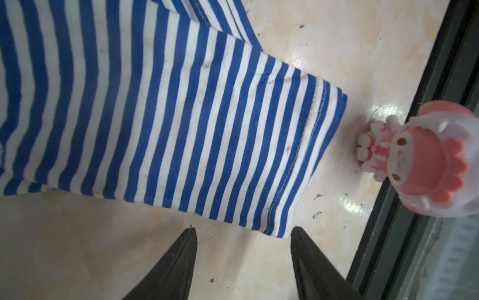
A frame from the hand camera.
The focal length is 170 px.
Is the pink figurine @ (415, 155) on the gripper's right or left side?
Right.
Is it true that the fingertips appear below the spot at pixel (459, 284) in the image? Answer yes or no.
No.
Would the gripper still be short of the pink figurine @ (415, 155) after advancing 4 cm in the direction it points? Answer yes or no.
No.
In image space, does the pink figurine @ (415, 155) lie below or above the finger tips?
Above.
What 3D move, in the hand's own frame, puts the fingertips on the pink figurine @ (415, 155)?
Right: 9.4 cm, then up: 4.2 cm, then forward: 1.6 cm.
